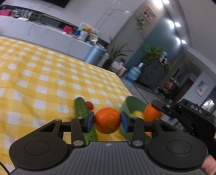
Of the cucumber at (80, 109) and the spot at (175, 49), the camera is farther from the spot at (175, 49).
Between the spot at (27, 57) and the spot at (47, 26), the one lying at greater depth is the spot at (47, 26).
The distance between the lens and the tablecloth at (40, 75) is 26.4 cm.
From the lens, the spot at (96, 82) is about 45.4 cm away.
